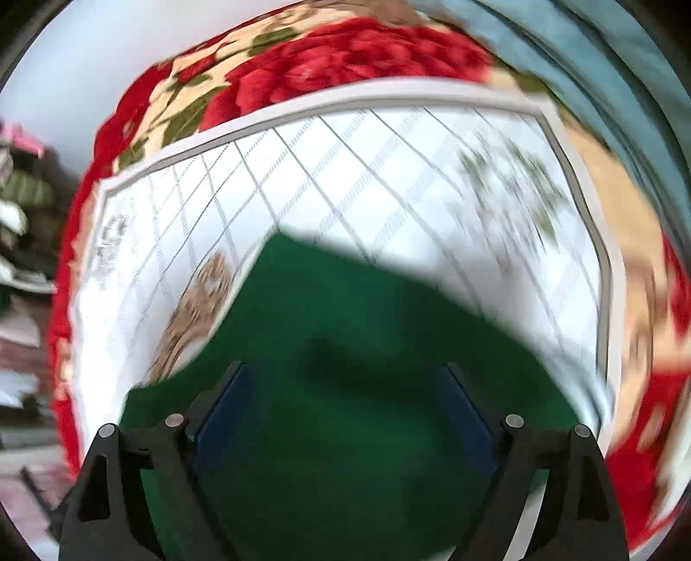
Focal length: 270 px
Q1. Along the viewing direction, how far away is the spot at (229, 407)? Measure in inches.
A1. Roughly 3.1 in

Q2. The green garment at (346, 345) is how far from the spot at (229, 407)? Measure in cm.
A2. Roughly 6.4 cm

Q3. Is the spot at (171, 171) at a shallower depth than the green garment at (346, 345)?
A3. No

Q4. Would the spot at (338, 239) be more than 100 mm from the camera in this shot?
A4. Yes

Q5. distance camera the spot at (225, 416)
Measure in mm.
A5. Roughly 76 mm

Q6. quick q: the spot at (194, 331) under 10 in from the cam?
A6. Yes

